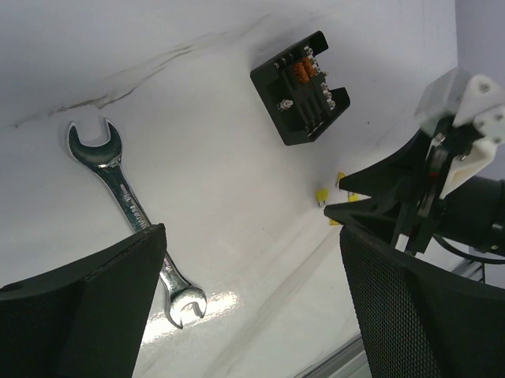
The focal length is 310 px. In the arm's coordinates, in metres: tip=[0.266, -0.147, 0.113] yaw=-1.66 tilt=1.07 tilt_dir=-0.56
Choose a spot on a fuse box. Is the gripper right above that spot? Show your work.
Fuse box: pixel (302, 88)
Where the gripper would land: (153, 217)
Offset right in the picture ≈ 0.137 m
Offset up in the picture ≈ 0.120 m
Picture right, in the arm's axes = (cos(yaw), sin(yaw)) = (cos(-1.66), sin(-1.66)) = (-0.089, -0.996)
Picture up, in the arm's axes = (-sin(yaw), cos(yaw)) = (0.996, -0.089)
Move = offset right × picture right + offset up × picture up = 0.137 × (-0.089, -0.996) + 0.120 × (0.996, -0.089) = (0.107, -0.147) m
Target = tip + move = (0.266, -0.147) + (0.107, -0.147) = (0.373, -0.294) m
Distance to move = √(0.107² + (-0.147)²) = 0.182 m
Lined up (within 0.02 m)? 0.182 ≥ 0.02, so no
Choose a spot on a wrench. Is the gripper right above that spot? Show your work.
Wrench: pixel (117, 181)
Where the gripper would land: (153, 217)
Offset right in the picture ≈ -0.026 m
Offset up in the picture ≈ 0.026 m
Picture right, in the arm's axes = (cos(yaw), sin(yaw)) = (cos(-1.66), sin(-1.66)) = (-0.089, -0.996)
Picture up, in the arm's axes = (-sin(yaw), cos(yaw)) = (0.996, -0.089)
Move = offset right × picture right + offset up × picture up = -0.026 × (-0.089, -0.996) + 0.026 × (0.996, -0.089) = (0.028, 0.024) m
Target = tip + move = (0.266, -0.147) + (0.028, 0.024) = (0.294, -0.123) m
Distance to move = √(0.028² + 0.024²) = 0.037 m
Lined up (within 0.02 m)? 0.037 ≥ 0.02, so no
